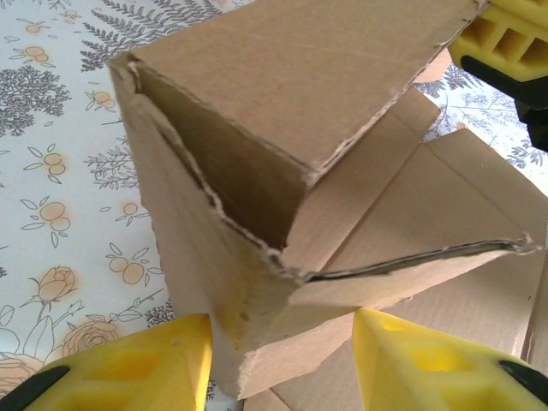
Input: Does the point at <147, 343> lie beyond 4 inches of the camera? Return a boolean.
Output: false
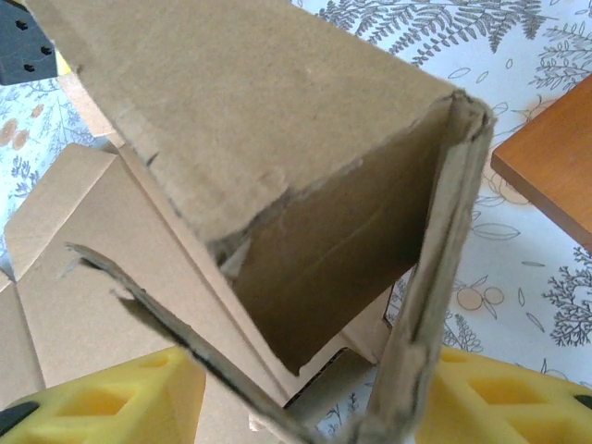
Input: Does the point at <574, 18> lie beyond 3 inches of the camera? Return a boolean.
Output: true
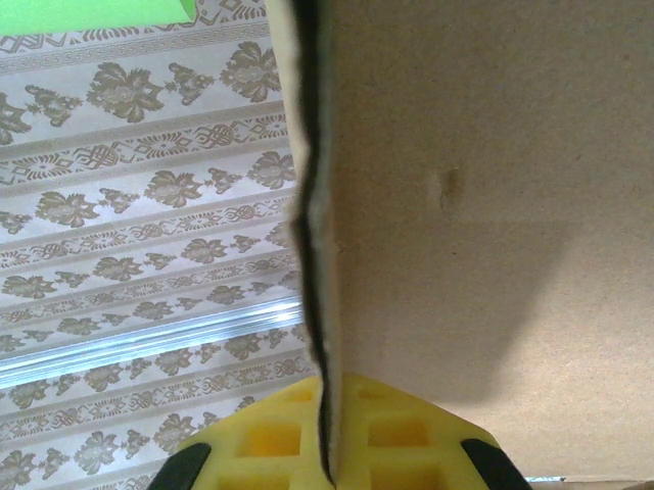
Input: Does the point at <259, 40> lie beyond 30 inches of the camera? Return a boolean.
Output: false
